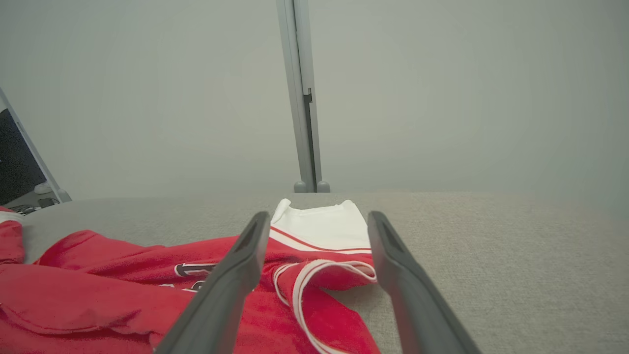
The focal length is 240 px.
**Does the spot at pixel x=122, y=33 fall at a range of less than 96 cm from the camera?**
Yep.

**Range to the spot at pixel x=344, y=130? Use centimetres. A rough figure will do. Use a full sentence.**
The spot at pixel x=344, y=130 appears at a camera distance of 66 cm.

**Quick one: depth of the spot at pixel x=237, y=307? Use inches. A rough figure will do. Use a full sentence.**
The spot at pixel x=237, y=307 is at a depth of 3 in.

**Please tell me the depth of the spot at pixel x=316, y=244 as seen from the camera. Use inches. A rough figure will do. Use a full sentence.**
From the viewpoint of this photo, the spot at pixel x=316, y=244 is 11 in away.

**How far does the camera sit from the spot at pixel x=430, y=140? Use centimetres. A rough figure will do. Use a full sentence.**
The spot at pixel x=430, y=140 appears at a camera distance of 63 cm.

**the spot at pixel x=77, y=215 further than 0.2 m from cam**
Yep.

